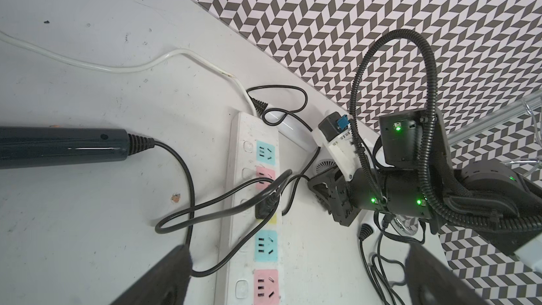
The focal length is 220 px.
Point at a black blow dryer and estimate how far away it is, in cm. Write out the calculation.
Position in the image: (39, 147)
Opposite edges: (53, 127), (54, 164)
Span in the image = sqrt((54 - 53)^2 + (164 - 127)^2) = 37 px
Real span ≈ 3.3 cm
Depth = focal length * real span / span in the image = 220 * 3.3 / 37 = 19.6 cm
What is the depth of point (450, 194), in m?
0.226
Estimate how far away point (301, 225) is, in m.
0.378
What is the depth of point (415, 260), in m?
0.088
